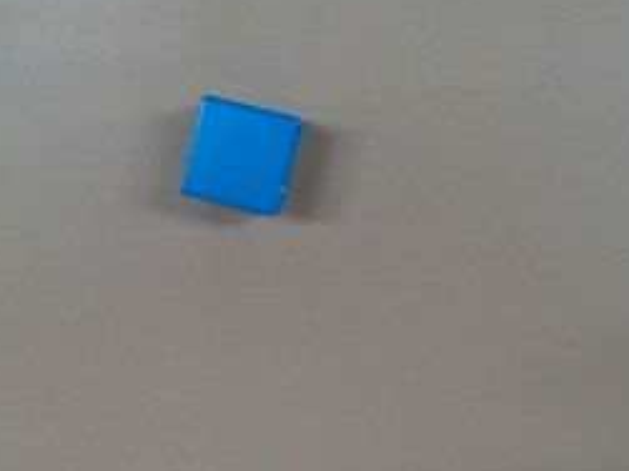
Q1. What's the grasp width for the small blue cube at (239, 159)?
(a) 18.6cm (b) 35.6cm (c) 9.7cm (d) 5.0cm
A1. d

